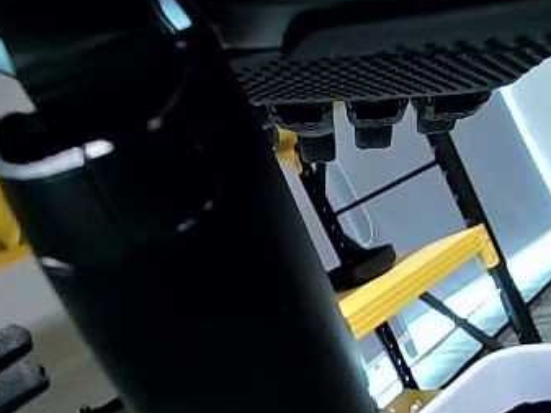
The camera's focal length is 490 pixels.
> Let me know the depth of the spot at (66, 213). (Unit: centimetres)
5.3 cm
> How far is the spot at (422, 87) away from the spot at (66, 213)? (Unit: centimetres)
5.6 cm
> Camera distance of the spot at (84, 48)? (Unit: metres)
0.054 m
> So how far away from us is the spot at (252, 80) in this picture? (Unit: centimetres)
7.4 cm
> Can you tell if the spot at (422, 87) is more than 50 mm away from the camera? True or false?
True
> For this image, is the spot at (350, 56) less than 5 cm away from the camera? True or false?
False
